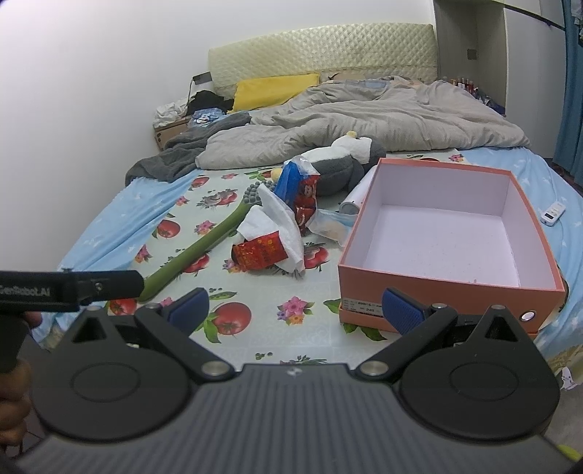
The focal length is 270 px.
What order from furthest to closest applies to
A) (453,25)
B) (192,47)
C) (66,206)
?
(192,47), (453,25), (66,206)

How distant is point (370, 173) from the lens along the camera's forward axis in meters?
0.651

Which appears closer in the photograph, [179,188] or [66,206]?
[179,188]

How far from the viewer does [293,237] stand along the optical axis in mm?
495

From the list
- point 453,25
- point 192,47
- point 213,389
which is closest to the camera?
point 213,389

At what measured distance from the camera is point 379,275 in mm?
299

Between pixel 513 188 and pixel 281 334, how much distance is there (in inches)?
20.53

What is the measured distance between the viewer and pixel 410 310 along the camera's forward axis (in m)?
0.106

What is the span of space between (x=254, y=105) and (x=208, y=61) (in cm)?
71.5

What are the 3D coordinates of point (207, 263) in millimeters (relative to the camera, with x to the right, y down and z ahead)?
(-187, 77, 551)

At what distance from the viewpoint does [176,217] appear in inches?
27.85

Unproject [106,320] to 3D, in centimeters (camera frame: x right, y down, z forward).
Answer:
(-6.4, 3.2, 7.2)

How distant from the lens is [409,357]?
0.209 ft

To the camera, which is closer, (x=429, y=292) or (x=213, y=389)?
(x=213, y=389)

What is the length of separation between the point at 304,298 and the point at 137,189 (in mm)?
889

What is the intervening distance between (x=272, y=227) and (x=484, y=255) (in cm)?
41.2

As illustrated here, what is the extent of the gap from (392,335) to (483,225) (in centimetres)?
33.6

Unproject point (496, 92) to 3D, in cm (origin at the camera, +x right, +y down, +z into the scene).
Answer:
(153.6, -103.1, 144.4)

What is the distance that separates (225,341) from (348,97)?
1105mm

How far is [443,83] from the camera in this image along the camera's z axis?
3.745ft

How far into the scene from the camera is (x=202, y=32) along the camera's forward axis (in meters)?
1.737

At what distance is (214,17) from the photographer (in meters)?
1.655

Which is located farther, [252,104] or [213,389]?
[252,104]
